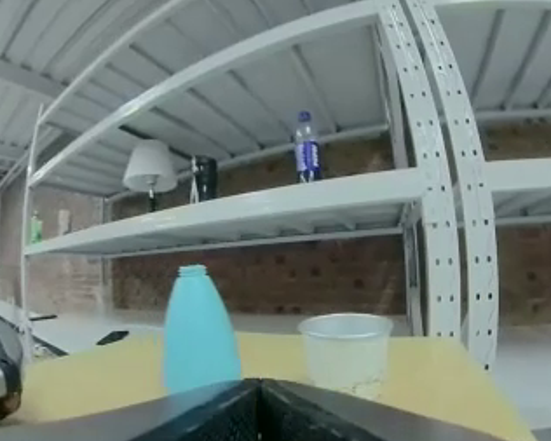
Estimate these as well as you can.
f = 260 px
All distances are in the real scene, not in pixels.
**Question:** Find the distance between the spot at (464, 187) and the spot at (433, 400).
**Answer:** ~339 mm.

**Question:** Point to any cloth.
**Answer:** Can't see any cloth.

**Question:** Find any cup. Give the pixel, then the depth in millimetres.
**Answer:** (344, 349), 183 mm

